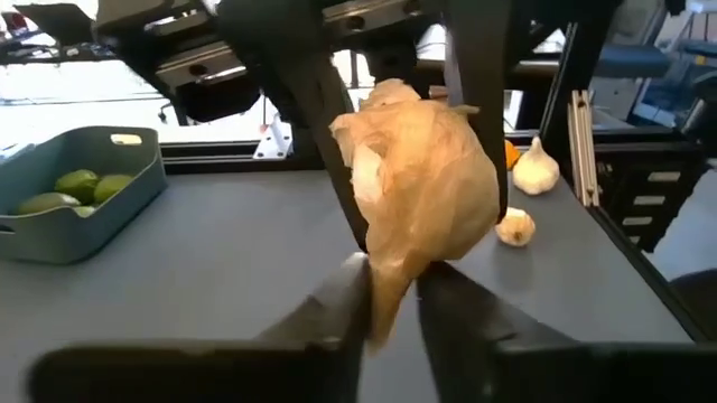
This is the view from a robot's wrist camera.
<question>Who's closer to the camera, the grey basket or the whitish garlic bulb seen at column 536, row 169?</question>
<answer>The grey basket</answer>
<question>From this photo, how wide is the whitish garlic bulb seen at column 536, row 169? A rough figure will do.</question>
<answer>2 in</answer>
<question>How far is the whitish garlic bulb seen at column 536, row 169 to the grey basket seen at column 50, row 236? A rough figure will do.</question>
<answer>22 in</answer>
